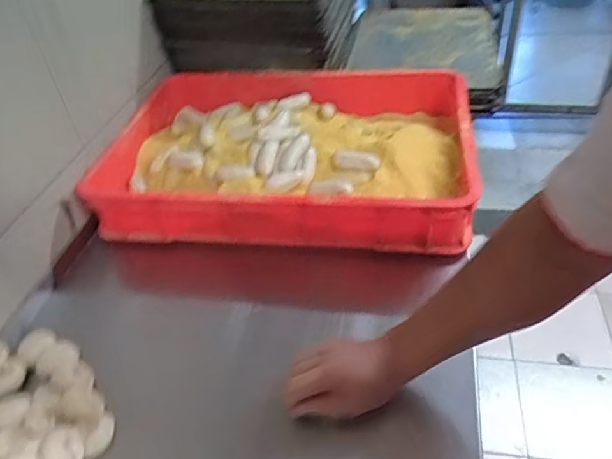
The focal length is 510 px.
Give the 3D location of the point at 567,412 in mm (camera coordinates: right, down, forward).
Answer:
(785, 548, 1533)

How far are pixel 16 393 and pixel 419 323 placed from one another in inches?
19.16

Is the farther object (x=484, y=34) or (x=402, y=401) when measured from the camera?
(x=484, y=34)

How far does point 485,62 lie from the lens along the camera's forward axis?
3.736 ft

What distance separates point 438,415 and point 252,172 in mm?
463

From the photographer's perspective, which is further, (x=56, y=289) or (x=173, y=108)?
(x=173, y=108)

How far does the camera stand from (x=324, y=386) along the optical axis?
1.792 feet

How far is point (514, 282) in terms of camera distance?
473 mm

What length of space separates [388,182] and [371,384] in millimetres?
357

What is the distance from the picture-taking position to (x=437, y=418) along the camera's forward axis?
57.2 centimetres

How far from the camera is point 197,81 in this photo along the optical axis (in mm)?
1080

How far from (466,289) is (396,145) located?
1.297 feet

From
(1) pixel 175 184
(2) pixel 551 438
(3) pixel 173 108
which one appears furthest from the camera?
(2) pixel 551 438

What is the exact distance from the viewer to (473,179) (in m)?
0.717

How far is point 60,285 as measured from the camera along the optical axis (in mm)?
774

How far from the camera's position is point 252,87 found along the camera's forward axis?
1.039m

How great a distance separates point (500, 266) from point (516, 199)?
2.102 meters

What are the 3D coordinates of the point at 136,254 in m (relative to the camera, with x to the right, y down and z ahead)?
(-0.276, 0.041, 0.832)

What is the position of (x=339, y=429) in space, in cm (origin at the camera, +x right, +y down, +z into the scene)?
(3.8, 22.8, 58.1)

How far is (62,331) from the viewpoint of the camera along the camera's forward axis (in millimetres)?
695

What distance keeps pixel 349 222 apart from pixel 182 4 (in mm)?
673

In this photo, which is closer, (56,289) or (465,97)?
(56,289)

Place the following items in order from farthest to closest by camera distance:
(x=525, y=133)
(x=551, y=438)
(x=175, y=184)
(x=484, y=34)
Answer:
(x=525, y=133), (x=551, y=438), (x=484, y=34), (x=175, y=184)
